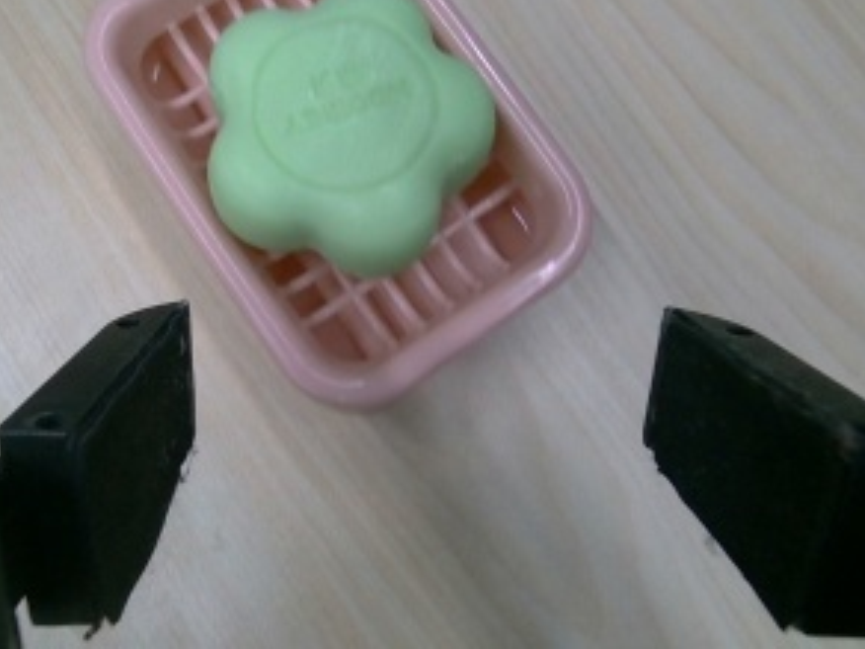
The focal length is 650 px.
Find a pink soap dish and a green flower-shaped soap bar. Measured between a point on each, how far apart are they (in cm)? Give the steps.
Pink soap dish: at (359, 333), depth: about 16.6 cm
Green flower-shaped soap bar: at (356, 111), depth: about 13.5 cm
Offset across the image: about 4.8 cm
Depth offset = 16.6 - 13.5 = 3.1 cm
Straight-line distance = sqrt(offset across the image^2 + depth offset^2) = sqrt(4.8^2 + 3.1^2) = 5.7 cm
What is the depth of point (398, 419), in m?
0.177
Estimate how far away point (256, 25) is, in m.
0.139
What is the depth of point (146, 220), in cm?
18.3
